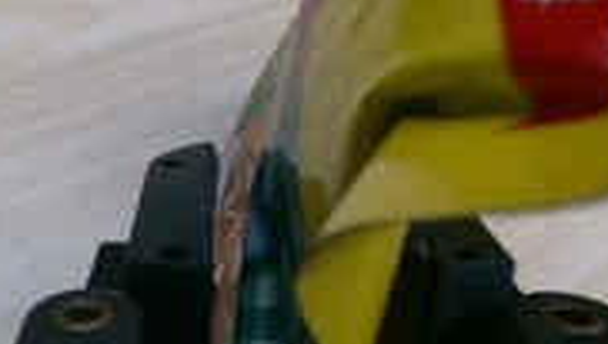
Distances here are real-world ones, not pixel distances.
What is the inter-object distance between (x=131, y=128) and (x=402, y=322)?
0.11 metres

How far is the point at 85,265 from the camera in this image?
148 millimetres

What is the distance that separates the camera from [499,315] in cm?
8.3

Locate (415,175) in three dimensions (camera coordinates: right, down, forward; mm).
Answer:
(9, 0, 63)

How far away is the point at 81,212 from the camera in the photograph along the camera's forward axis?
0.16 meters

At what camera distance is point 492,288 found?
0.08 metres

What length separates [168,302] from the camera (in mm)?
76

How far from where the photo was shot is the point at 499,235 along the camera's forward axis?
20.8 centimetres

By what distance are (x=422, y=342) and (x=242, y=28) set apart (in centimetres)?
15.2

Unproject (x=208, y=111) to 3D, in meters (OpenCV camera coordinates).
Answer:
(-0.026, -0.016, 0.192)

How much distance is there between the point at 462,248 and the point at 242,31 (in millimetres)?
147

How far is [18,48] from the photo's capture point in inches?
7.00

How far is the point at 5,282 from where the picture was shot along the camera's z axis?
13.8 centimetres

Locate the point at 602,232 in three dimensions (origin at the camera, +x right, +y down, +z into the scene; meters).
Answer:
(0.090, 0.019, 0.229)

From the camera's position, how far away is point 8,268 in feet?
0.46
